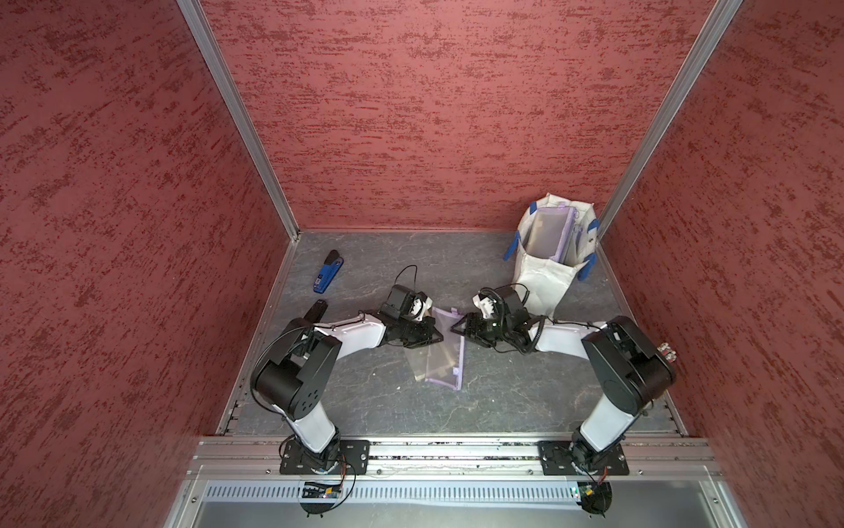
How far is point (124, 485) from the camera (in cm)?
58.4
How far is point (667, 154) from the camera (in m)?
0.915
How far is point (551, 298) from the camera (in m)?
0.936
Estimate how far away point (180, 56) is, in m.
0.705
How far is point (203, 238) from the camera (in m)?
0.779
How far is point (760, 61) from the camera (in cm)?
65.6
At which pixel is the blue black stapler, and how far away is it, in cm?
(333, 262), 111.9 cm
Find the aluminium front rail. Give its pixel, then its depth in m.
(650, 457), 0.769 m
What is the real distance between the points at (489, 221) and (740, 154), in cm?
70.6
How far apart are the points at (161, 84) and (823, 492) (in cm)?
146.1
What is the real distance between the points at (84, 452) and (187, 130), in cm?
64.6
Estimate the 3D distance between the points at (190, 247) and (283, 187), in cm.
44.1
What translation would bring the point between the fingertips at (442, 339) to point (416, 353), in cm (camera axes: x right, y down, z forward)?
-7.6, 4.8, 2.8
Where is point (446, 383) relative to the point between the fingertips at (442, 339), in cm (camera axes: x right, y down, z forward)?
0.8, 10.7, -4.4
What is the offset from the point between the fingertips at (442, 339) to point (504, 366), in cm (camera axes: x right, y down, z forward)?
17.6, 7.7, 0.7
